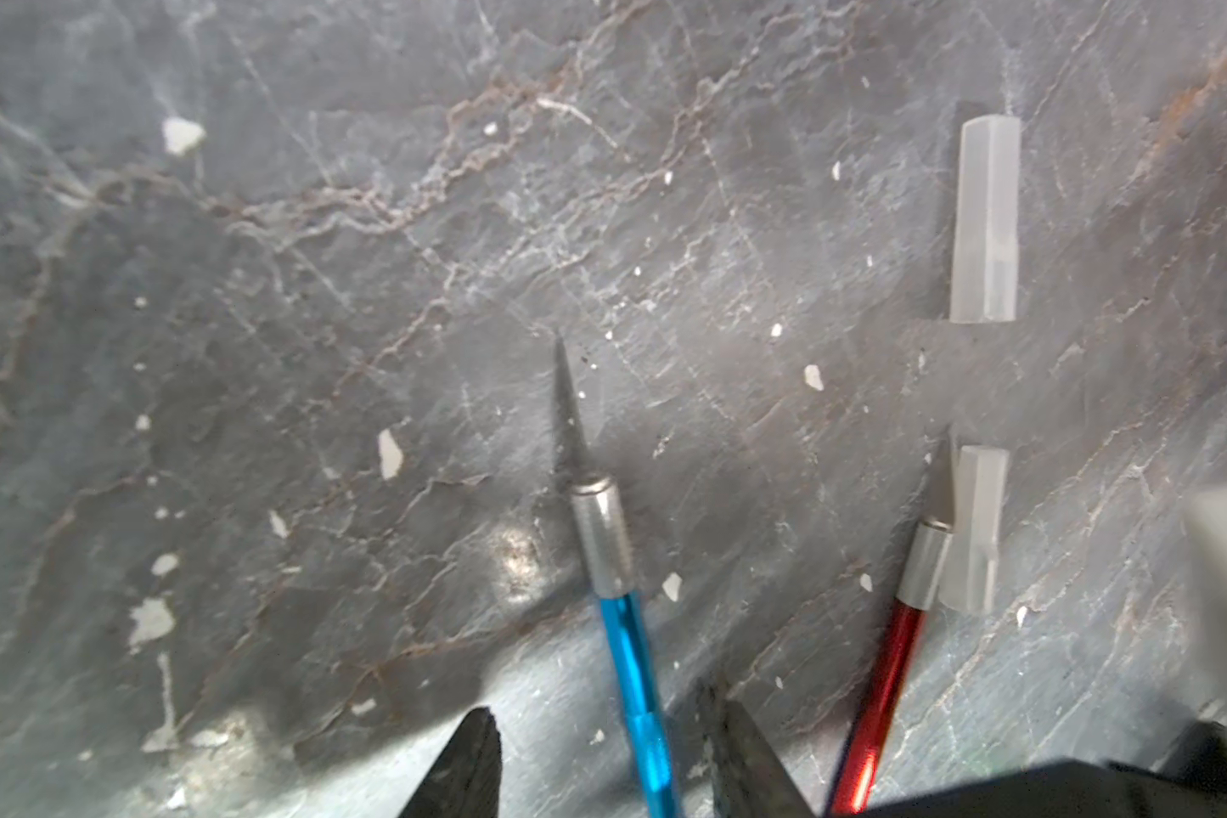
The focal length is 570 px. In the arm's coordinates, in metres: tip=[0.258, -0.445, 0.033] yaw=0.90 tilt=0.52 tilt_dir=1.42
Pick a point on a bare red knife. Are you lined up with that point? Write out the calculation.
Bare red knife: at (925, 557)
Going straight down, the gripper lands at: (568, 688)
Error right in the image: about 0.095 m
Error up in the image: about 0.008 m
Image right, in the arm's axes = (cos(yaw), sin(yaw)) = (cos(0.90), sin(0.90)) = (0.622, 0.783)
Image up, in the arm's axes = (-sin(yaw), cos(yaw)) = (-0.783, 0.622)
Move = error right * image right + error up * image up = 0.095 * (0.622, 0.783) + 0.008 * (-0.783, 0.622) = (0.053, 0.079) m
Target = tip + move = (0.258, -0.445) + (0.053, 0.079) = (0.311, -0.366) m
Distance to move = sqrt(0.053^2 + 0.079^2) = 0.095 m
Lined up (within 0.02 m)? 0.095 >= 0.02, so no
